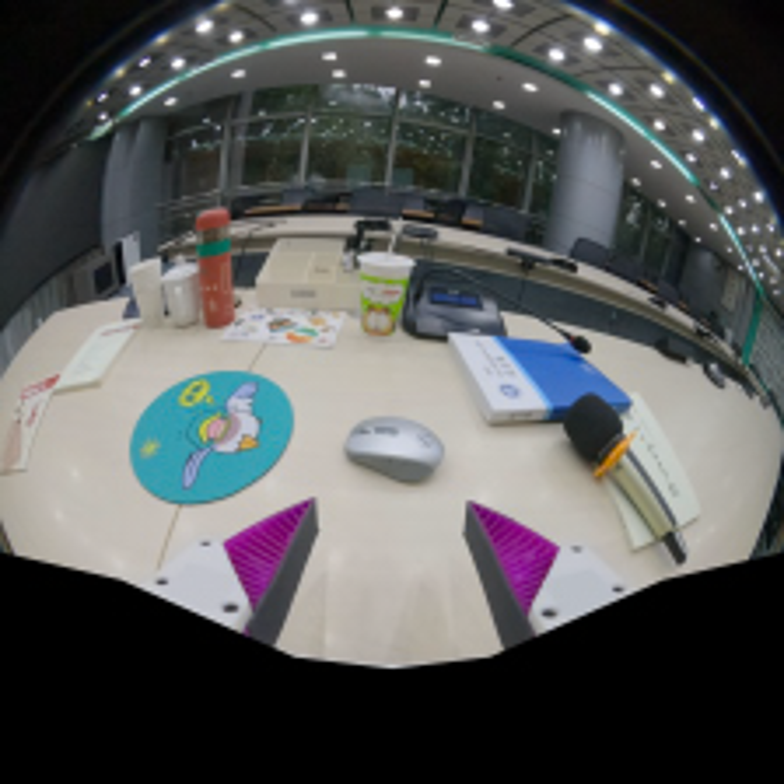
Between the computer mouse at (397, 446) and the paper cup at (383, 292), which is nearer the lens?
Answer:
the computer mouse
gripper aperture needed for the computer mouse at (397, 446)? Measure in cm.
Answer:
5.9 cm
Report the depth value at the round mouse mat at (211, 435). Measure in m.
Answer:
0.301 m
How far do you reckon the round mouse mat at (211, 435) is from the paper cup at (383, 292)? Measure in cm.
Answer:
31.8 cm
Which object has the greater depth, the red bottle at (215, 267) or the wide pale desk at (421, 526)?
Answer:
the red bottle
